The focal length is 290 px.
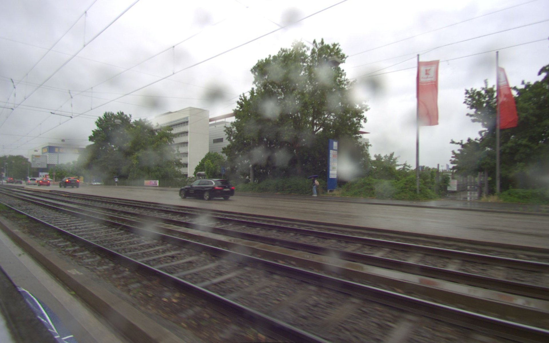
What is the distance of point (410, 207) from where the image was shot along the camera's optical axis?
16.2m

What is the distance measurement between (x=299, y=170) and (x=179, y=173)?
118ft

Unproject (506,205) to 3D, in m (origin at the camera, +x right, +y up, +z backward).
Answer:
(15.67, -2.24, -18.92)

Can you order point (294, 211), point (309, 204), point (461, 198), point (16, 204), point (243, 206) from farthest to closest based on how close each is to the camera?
point (461, 198), point (16, 204), point (309, 204), point (243, 206), point (294, 211)

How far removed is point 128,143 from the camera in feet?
204

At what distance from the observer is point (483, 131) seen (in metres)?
23.3

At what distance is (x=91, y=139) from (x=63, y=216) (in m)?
60.1

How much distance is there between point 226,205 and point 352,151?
1685cm

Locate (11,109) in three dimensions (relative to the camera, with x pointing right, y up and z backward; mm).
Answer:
(-16043, 3694, -17685)

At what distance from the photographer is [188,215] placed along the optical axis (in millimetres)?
11963

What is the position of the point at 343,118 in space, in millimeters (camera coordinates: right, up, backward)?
(6203, 4228, -24017)

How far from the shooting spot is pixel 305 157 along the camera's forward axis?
27.4 m

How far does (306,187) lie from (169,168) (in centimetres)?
4019

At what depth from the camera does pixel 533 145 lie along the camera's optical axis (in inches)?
754

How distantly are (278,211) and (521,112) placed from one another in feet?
64.0

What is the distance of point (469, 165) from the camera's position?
1014 inches

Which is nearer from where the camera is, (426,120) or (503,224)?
(503,224)

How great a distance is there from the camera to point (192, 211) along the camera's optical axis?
13.0m

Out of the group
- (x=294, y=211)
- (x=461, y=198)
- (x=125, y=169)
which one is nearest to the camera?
(x=294, y=211)

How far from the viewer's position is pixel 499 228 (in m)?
9.01

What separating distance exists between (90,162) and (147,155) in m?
11.6

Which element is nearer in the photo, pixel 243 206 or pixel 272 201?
pixel 243 206
